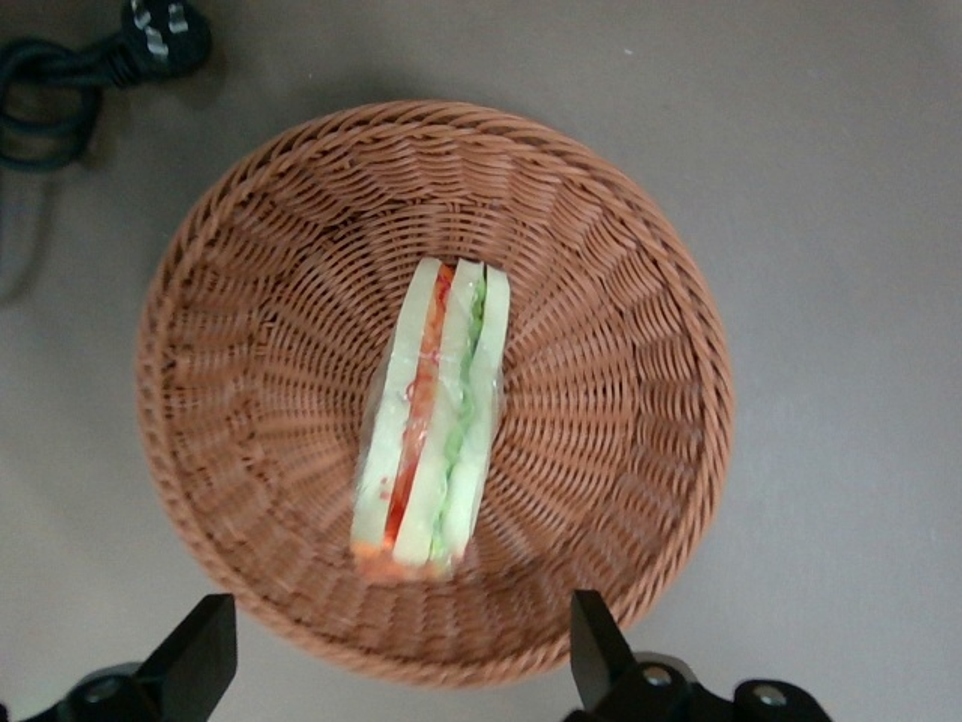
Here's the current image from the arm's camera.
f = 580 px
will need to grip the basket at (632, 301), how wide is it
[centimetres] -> 28.6 centimetres
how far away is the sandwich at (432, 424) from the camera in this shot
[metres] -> 0.265 metres
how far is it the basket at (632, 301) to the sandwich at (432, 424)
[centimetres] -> 11.4 centimetres
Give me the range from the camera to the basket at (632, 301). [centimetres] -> 28.5 centimetres
